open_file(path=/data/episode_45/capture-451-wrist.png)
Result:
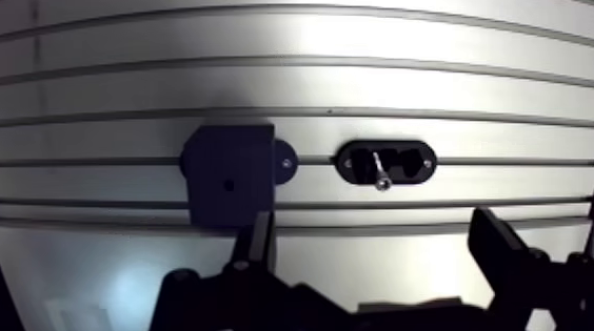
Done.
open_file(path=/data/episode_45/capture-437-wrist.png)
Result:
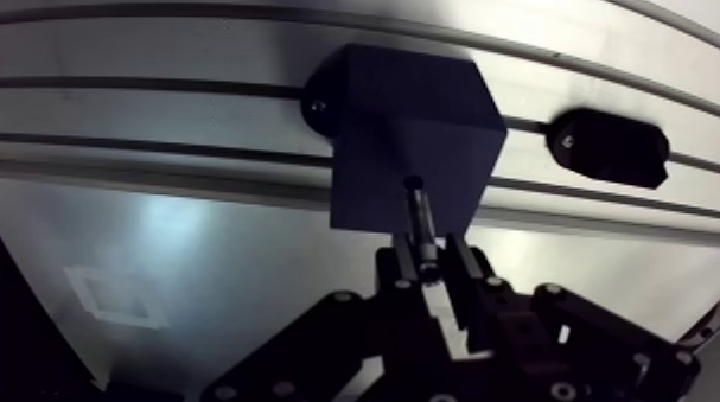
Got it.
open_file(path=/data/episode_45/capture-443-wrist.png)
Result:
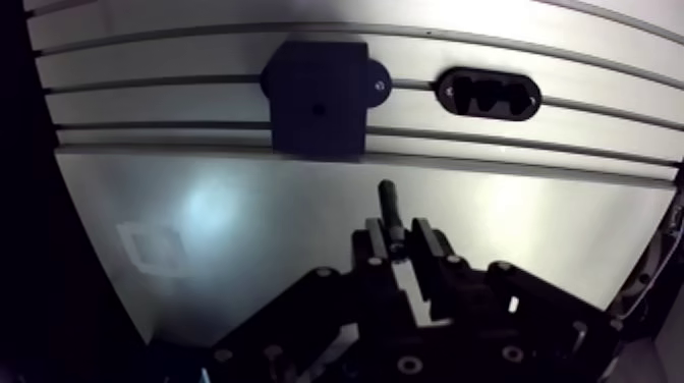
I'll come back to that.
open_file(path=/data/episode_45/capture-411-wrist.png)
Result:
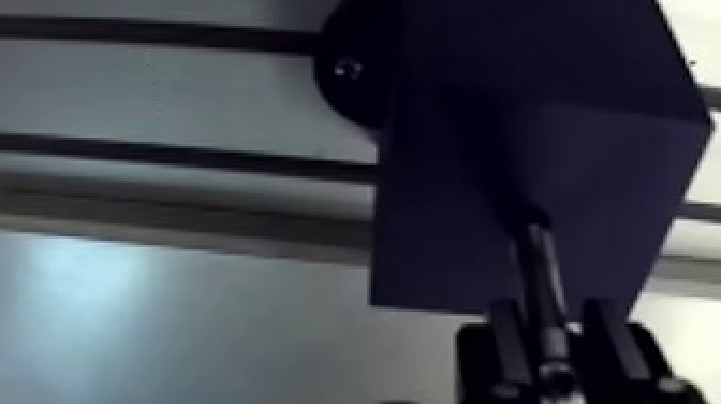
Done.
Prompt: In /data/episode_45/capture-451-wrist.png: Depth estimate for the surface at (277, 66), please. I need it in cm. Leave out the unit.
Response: 37.6

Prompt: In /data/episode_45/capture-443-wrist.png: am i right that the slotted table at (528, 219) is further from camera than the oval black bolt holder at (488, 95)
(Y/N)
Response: Y

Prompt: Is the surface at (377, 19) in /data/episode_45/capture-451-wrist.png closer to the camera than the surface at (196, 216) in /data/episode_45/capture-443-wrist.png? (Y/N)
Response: Y

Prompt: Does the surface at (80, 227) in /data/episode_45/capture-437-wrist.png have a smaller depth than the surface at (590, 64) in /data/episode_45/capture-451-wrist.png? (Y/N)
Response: Y

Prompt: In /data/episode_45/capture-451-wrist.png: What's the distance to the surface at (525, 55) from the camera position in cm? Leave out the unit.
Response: 37.2

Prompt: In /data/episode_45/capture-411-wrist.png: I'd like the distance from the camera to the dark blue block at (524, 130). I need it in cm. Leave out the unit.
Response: 18.4

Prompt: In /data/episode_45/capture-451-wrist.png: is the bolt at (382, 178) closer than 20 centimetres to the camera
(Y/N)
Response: N

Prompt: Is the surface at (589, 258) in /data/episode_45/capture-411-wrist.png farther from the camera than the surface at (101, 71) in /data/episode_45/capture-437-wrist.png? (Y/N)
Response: N

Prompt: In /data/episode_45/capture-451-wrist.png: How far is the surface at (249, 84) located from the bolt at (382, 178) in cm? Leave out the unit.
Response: 15.3

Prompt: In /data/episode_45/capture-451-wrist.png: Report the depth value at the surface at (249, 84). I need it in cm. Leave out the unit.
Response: 38.0

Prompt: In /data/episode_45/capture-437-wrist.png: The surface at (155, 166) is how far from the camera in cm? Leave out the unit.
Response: 29.9

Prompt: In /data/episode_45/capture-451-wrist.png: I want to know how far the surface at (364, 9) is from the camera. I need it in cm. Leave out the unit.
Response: 36.6

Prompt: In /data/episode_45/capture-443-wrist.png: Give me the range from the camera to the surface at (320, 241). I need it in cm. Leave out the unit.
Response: 44.8

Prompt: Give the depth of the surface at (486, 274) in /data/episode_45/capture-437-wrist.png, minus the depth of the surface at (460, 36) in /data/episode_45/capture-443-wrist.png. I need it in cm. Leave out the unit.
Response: -16.7

